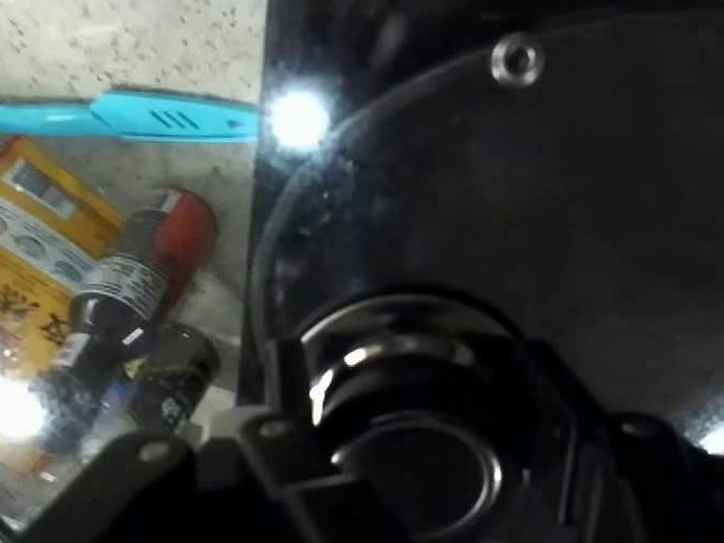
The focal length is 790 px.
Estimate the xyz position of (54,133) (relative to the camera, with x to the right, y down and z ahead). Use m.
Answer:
(-0.170, -0.077, 0.428)

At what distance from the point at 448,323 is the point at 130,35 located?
0.285 meters

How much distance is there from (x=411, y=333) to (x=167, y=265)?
27.1 cm

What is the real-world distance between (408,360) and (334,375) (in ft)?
0.048

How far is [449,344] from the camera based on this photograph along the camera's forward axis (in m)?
0.158

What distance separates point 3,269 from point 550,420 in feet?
1.104

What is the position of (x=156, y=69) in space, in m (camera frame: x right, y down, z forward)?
(-0.103, -0.100, 0.392)

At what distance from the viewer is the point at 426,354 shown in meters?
0.155

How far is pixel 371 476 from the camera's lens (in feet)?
0.483

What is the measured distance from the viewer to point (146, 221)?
1.373 feet

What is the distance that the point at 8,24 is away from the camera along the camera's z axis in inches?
15.55

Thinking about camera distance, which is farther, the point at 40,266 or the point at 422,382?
the point at 40,266

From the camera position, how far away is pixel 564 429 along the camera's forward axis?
0.144 meters

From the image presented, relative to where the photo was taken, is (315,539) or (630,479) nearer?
(315,539)

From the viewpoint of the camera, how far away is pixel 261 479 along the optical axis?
0.110 meters

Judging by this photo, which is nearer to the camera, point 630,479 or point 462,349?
point 630,479

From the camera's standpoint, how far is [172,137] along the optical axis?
41.3 centimetres
